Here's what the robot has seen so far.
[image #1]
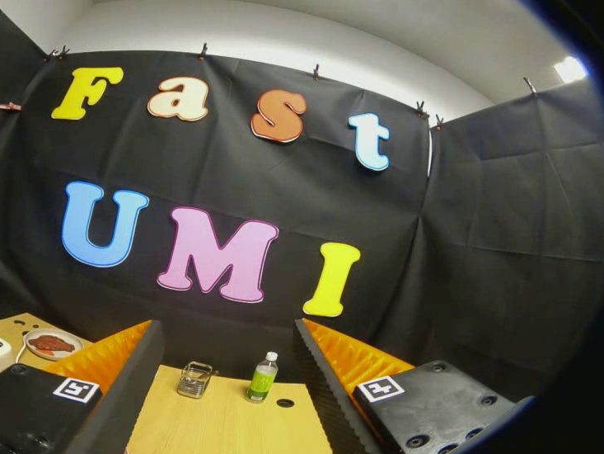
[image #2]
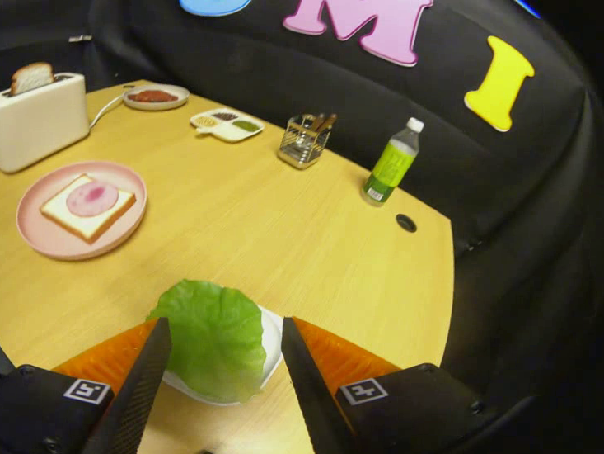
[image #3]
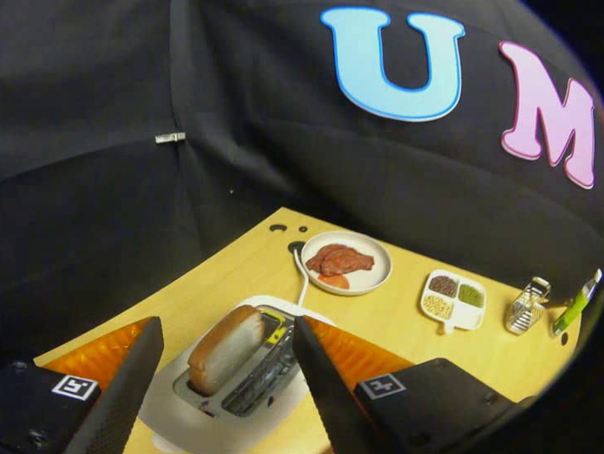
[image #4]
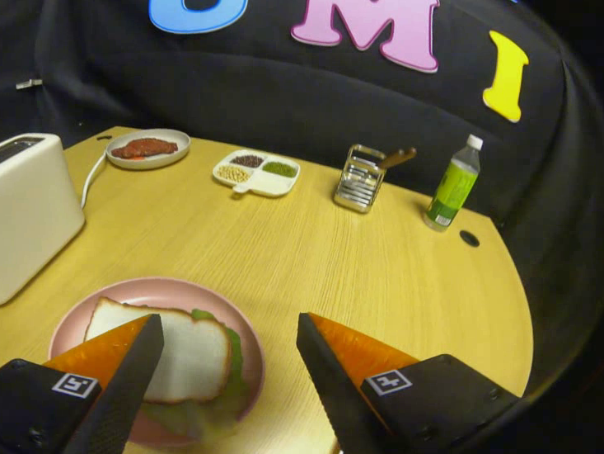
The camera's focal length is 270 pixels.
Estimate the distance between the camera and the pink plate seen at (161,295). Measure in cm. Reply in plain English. The pink plate seen at (161,295) sits about 23.4 cm away.
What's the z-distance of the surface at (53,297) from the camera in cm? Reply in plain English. Depth: 19.5 cm.
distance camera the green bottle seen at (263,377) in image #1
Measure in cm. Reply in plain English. The green bottle seen at (263,377) in image #1 sits about 61.5 cm away.
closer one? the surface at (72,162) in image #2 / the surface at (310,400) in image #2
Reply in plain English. The surface at (310,400) in image #2 is closer to the camera.
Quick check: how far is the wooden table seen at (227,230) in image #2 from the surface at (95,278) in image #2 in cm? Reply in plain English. I'd say 19.4 cm.
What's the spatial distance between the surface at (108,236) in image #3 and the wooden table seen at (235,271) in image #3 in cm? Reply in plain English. Somewhere around 47.3 cm.
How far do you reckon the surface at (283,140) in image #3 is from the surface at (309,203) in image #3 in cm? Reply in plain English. ~21.8 cm
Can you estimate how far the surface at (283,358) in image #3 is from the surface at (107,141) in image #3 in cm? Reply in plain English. It's about 76.3 cm.
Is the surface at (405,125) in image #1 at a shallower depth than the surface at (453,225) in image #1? Nope
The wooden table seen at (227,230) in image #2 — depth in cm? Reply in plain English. It's 37.0 cm away.
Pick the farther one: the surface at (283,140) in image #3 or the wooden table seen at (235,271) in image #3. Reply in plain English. Farther: the surface at (283,140) in image #3
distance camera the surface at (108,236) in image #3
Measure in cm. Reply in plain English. Depth: 66.8 cm.
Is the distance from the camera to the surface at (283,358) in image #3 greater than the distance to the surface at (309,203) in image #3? Nope
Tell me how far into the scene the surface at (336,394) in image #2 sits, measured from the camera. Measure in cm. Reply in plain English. The surface at (336,394) in image #2 sits about 7.6 cm away.
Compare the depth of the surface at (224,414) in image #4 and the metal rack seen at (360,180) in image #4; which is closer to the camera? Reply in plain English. The surface at (224,414) in image #4.
